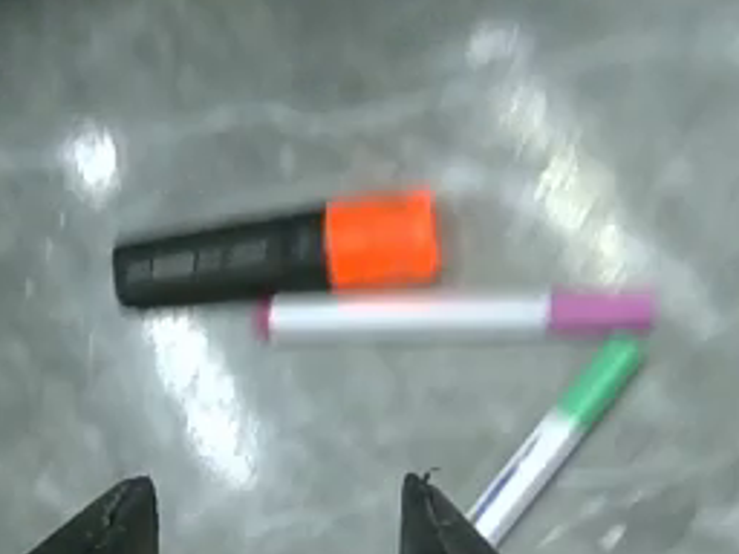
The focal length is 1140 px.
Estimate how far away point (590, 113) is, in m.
0.353
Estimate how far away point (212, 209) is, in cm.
37.8
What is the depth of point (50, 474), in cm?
38.4
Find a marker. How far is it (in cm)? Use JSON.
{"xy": [570, 310], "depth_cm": 34.5}
